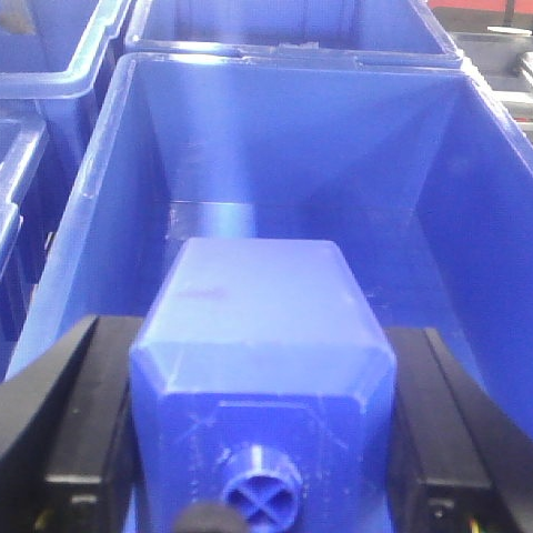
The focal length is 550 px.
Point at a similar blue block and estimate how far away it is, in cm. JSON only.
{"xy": [373, 32], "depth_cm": 83.6}
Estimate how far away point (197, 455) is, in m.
0.081
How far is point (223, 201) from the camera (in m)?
0.628
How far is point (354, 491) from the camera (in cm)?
8.5
